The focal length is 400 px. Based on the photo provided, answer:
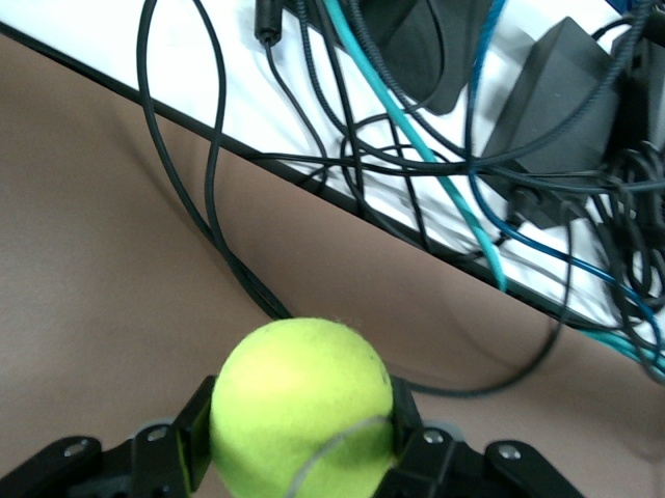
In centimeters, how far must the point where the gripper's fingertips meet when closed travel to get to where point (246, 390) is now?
4.5

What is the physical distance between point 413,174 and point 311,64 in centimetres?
9.9

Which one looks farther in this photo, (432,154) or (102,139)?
(432,154)

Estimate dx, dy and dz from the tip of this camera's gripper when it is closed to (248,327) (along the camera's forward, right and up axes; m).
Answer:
(0.050, -0.035, 0.019)

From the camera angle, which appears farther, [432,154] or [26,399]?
[432,154]

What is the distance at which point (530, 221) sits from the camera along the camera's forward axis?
0.326 meters

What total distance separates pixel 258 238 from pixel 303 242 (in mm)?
27

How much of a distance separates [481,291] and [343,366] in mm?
179

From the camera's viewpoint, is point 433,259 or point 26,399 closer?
point 26,399

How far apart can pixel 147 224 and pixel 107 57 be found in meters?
0.104

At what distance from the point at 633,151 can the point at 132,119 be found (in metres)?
0.339

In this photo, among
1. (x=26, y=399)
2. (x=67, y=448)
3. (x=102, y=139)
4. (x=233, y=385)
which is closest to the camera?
(x=67, y=448)

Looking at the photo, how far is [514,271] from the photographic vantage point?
0.311 m

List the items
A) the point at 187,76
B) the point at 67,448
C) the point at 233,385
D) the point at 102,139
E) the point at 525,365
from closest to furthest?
the point at 67,448, the point at 233,385, the point at 102,139, the point at 187,76, the point at 525,365

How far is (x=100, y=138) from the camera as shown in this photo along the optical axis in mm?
207

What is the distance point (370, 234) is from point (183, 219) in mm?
111

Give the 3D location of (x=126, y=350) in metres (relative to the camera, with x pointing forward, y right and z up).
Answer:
(0.189, -0.099, -0.047)

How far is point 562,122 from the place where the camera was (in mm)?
215

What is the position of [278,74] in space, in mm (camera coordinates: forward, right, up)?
(268, -38, 118)

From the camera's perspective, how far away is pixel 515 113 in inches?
12.57

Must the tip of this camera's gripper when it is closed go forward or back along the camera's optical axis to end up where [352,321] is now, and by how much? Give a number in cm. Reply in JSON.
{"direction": "forward", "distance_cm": 7.4}

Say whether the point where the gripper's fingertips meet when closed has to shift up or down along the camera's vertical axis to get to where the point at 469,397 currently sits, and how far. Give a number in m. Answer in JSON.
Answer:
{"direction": "down", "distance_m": 0.035}

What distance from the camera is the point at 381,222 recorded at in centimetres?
25.6

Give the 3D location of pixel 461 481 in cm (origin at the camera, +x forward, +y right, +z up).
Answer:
(10.0, 3.2, -5.8)

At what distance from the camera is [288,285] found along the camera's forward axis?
22.7 cm

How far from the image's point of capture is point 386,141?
287 millimetres

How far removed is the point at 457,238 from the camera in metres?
0.296
